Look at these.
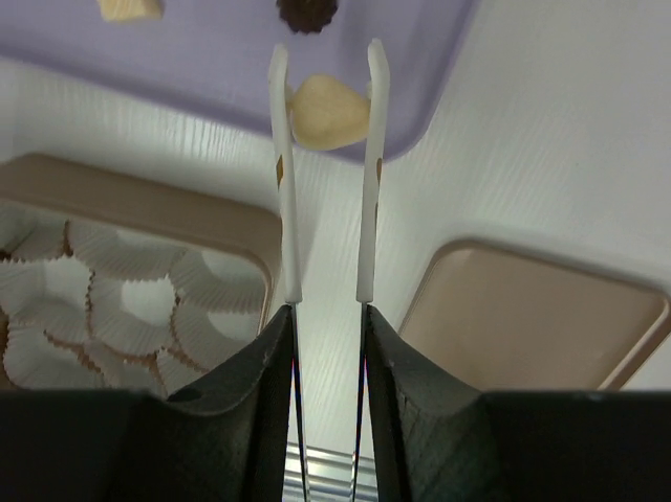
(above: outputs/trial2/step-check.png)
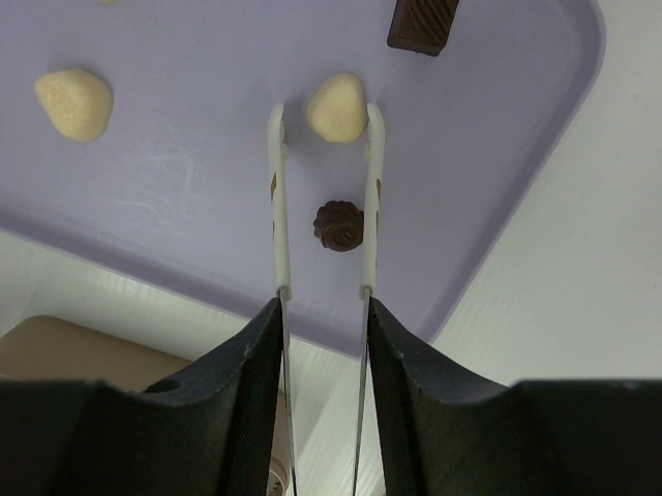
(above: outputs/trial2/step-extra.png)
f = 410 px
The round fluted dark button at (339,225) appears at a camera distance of 21.2 centimetres.
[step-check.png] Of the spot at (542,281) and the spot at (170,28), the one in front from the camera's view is the spot at (170,28).
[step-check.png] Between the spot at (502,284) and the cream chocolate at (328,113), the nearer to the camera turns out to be the cream chocolate at (328,113).
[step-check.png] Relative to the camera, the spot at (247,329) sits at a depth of 31.3 centimetres.
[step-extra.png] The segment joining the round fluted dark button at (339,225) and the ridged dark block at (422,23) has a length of 10.1 centimetres.
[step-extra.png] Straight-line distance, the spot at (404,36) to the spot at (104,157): 16.2 centimetres.
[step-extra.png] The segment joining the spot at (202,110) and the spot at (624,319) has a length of 28.8 centimetres.
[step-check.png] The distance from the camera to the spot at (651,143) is 23.6 centimetres.
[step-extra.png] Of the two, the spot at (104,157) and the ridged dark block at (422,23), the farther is the spot at (104,157).
